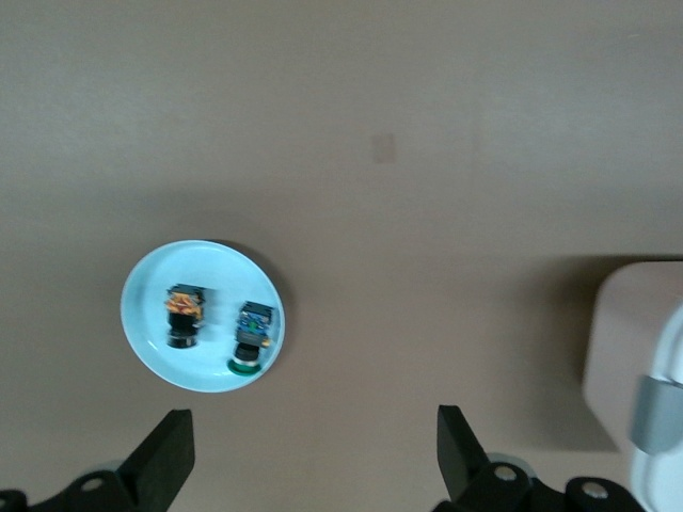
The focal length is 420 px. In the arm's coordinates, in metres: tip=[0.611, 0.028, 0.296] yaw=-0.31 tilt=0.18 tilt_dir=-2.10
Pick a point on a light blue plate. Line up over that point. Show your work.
Light blue plate: pixel (233, 280)
Spot straight below the gripper: (345, 244)
Error right in the picture ≈ -0.129 m
Error up in the picture ≈ -0.039 m
Picture right, in the arm's axes = (cos(yaw), sin(yaw)) = (cos(-0.31), sin(-0.31)) = (0.952, -0.305)
Picture up, in the arm's axes = (-sin(yaw), cos(yaw)) = (0.305, 0.952)
Move = error right × picture right + error up × picture up = -0.129 × (0.952, -0.305) + (-0.039) × (0.305, 0.952) = (-0.135, 0.002) m
Goal = tip + move = (0.611, 0.028) + (-0.135, 0.002) = (0.476, 0.030) m
Distance to move = √((-0.135)² + 0.002²) = 0.135 m
Lined up already (within 0.02 m)? 0.135 ≥ 0.02, so no
